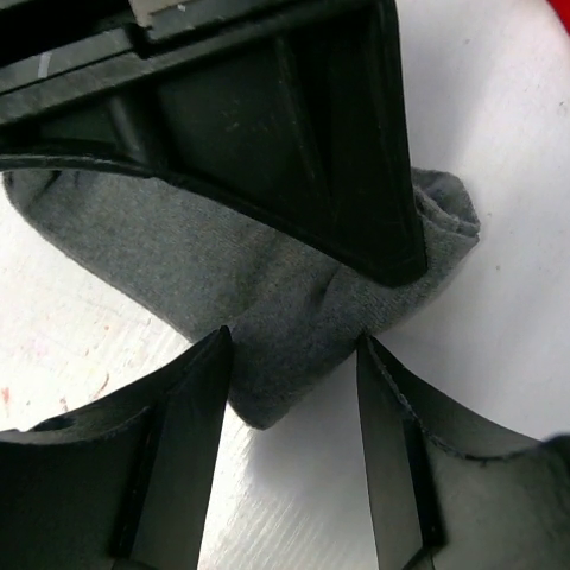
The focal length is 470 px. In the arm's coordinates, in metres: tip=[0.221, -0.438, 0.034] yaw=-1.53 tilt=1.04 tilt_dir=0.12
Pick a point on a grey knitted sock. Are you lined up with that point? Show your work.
Grey knitted sock: at (201, 264)
Going straight down, the gripper lands at: (296, 343)
Offset right in the picture ≈ -0.037 m
Offset up in the picture ≈ 0.030 m
Picture right, in the arm's axes = (cos(yaw), sin(yaw)) = (cos(-1.53), sin(-1.53)) = (0.041, -0.999)
Picture up, in the arm's axes = (-sin(yaw), cos(yaw)) = (0.999, 0.041)
Move = offset right × picture right + offset up × picture up = -0.037 × (0.041, -0.999) + 0.030 × (0.999, 0.041) = (0.028, 0.038) m
New position = tip + move = (0.221, -0.438) + (0.028, 0.038) = (0.249, -0.400) m
Distance to move = √(0.028² + 0.038²) = 0.047 m
Lined up (within 0.02 m)? 0.047 ≥ 0.02, so no
